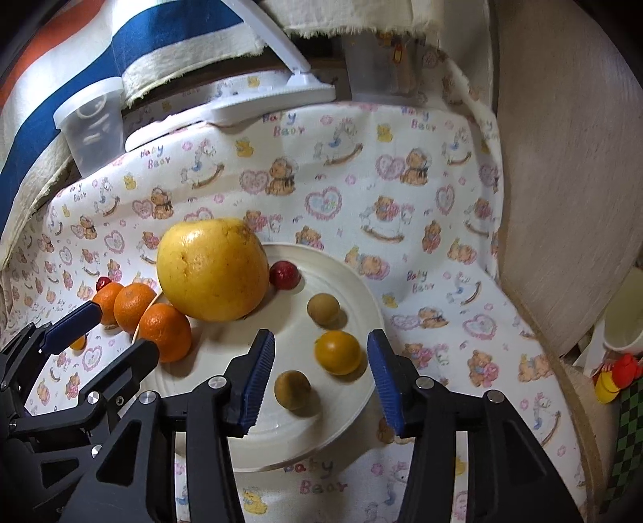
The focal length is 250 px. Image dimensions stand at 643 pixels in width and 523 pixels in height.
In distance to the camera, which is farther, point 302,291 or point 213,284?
point 302,291

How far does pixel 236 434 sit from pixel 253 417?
1.0 cm

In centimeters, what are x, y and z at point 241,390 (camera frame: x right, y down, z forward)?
(-2.7, 4.0, 7.2)

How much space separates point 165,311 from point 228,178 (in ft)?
0.442

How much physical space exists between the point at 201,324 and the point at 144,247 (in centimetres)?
14.2

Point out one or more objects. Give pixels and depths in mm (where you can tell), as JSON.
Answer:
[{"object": "mandarin", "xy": [165, 332], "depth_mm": 146}, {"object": "tiny orange fruit", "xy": [78, 342]}, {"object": "cream plate", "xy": [354, 281], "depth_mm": 195}, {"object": "small yellow-orange fruit", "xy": [337, 352], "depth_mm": 142}, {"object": "big yellow pomelo", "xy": [212, 268], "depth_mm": 148}, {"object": "red fruit", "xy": [284, 274], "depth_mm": 211}]

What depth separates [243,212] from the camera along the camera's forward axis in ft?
0.773

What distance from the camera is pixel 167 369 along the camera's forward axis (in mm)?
158

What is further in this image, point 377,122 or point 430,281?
point 430,281

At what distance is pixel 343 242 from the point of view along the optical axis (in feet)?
0.815

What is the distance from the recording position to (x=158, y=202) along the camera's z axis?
213mm

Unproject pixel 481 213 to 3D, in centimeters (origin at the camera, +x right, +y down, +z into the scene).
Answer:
(18.7, -6.9, 23.9)

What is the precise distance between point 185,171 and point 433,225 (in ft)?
0.830

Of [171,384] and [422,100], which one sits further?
[422,100]

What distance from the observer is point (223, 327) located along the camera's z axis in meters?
0.188

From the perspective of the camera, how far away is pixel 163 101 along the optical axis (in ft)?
0.762

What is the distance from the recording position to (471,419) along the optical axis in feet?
0.191

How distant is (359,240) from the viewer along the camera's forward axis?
0.243 meters
